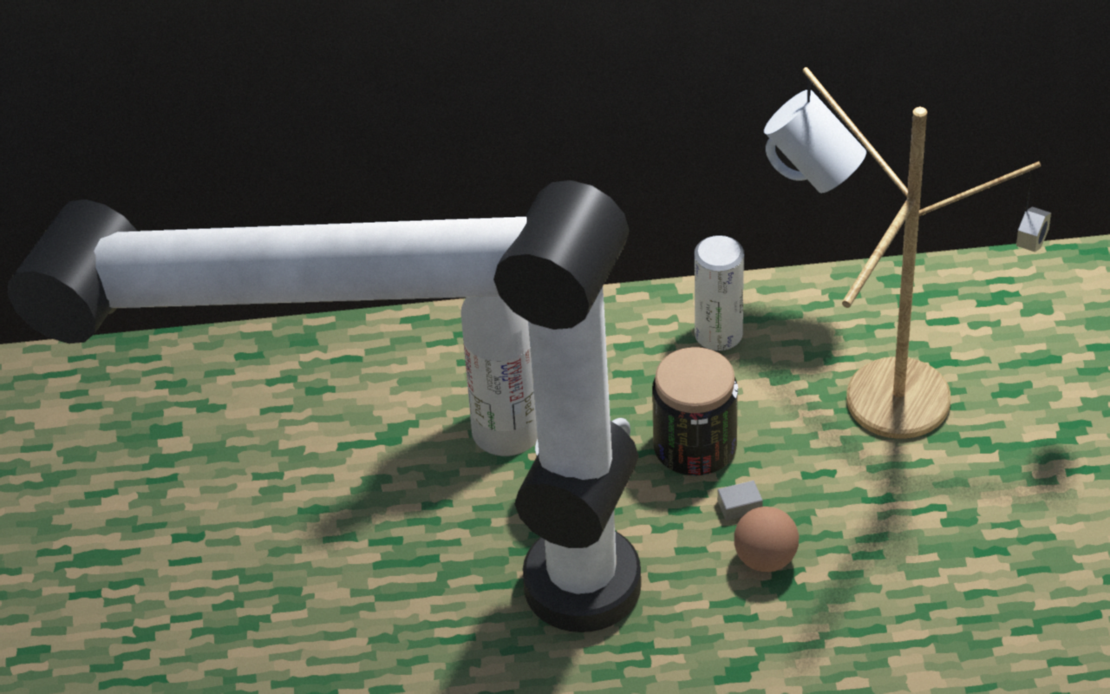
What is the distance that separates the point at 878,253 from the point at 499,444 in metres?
0.489

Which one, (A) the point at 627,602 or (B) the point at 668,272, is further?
(B) the point at 668,272

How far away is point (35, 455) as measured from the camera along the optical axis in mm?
3042

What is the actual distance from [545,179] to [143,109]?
1.676 ft

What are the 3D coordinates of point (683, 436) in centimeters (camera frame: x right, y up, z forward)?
(13.4, -9.4, 293.5)

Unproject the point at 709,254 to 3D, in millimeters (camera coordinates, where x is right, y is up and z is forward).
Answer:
(166, 99, 3021)

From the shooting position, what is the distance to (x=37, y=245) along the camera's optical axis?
2597 mm

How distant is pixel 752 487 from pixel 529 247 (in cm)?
56.7

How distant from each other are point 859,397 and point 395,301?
0.834 m

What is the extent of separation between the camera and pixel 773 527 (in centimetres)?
285.1

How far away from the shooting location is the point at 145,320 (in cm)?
364.2

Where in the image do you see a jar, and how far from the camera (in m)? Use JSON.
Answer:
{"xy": [695, 411], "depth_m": 2.908}

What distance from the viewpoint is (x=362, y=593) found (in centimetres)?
289.5

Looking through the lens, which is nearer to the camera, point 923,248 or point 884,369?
point 884,369

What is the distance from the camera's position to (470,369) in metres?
2.939

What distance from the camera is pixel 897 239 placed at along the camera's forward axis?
3672 mm

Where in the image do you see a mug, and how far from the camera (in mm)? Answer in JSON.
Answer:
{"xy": [812, 143], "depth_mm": 2929}

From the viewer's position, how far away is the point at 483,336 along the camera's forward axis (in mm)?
2882
